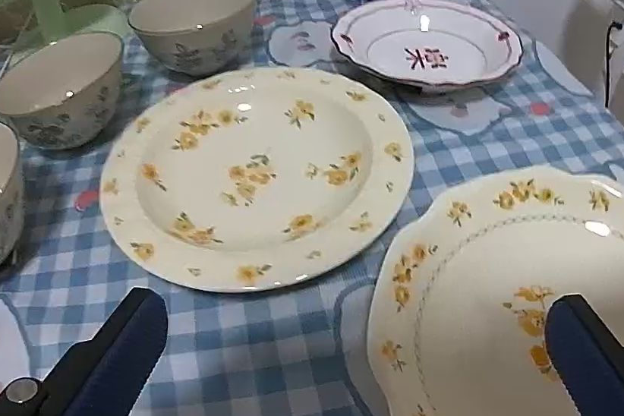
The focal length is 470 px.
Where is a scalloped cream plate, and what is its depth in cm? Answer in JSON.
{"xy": [439, 45], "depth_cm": 45.2}
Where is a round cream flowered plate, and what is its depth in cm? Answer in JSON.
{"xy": [257, 179], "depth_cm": 31.5}
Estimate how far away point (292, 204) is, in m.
0.296
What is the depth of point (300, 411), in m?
0.202
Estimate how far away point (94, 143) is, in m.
0.355
